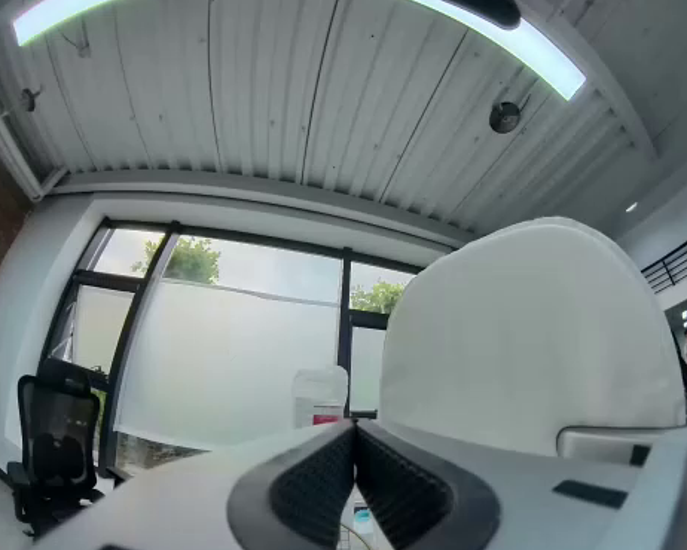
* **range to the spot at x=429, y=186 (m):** 1.8
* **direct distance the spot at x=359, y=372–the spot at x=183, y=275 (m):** 1.7
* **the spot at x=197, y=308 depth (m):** 1.6
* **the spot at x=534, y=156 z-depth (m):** 1.4
